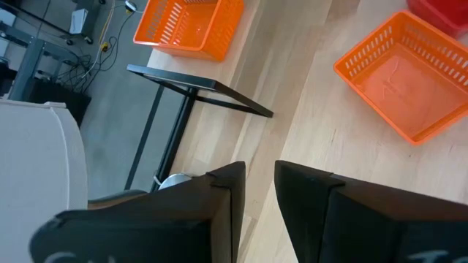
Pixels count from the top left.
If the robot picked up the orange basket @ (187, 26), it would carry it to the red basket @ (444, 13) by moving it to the right in the frame.
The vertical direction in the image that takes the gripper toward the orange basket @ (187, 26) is up.
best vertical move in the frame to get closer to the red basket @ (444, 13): up
